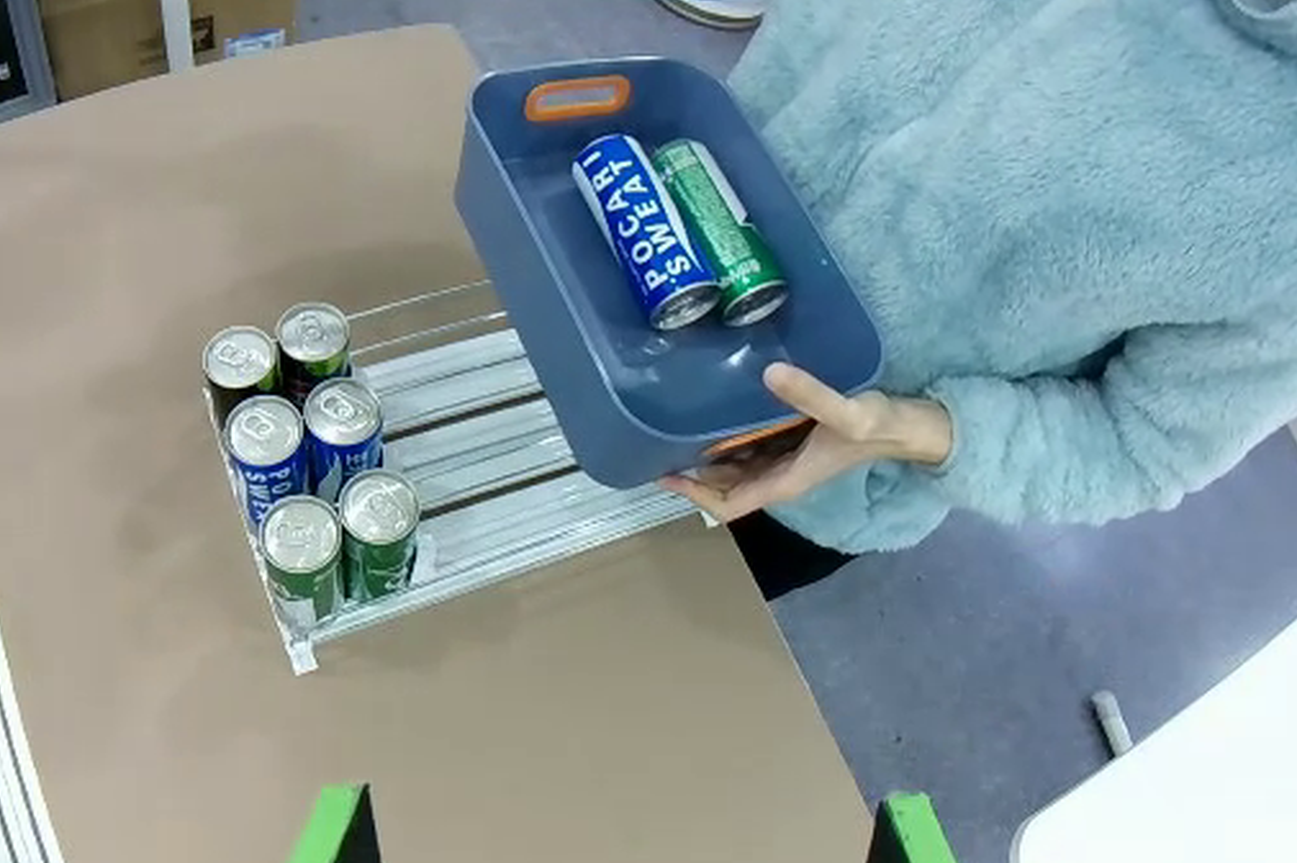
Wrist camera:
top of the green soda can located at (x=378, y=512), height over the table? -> 14.1 cm
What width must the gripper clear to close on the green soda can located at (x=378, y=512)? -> 4.4 cm
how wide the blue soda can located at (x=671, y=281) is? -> 4.7 cm
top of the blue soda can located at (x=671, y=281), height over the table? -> 25.6 cm
